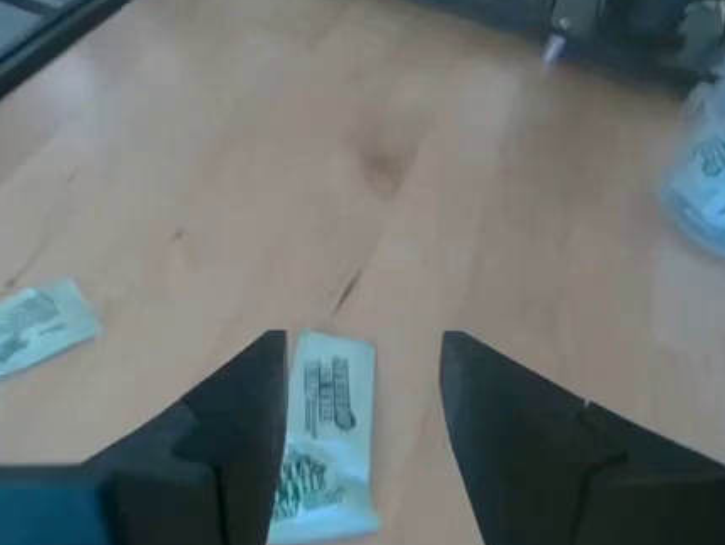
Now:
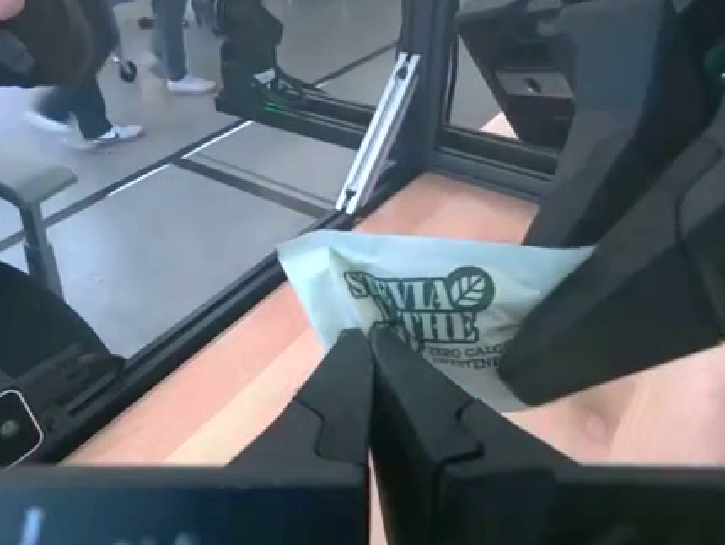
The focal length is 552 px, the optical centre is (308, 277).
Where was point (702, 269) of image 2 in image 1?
moved
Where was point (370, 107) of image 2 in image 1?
out of view
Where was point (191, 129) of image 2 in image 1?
out of view
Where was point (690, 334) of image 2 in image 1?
moved
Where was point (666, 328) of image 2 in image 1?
moved
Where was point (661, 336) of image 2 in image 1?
moved
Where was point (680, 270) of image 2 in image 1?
moved
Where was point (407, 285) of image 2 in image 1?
out of view
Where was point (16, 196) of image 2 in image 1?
out of view
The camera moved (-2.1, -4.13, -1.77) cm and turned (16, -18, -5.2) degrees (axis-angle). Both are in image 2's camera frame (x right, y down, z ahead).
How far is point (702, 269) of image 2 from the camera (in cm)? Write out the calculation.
In image 1: it moved, so can't triangulate
Depth ≈ 9.1 cm
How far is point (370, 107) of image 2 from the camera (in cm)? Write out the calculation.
In image 1: out of view, so can't triangulate
Depth ≈ 61.5 cm
